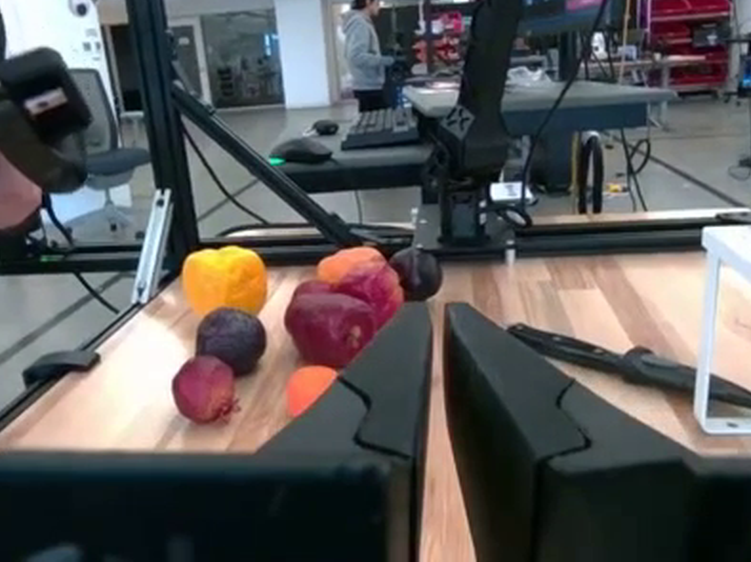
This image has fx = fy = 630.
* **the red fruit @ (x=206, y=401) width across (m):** 0.041
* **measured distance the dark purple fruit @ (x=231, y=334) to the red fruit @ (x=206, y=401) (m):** 0.072
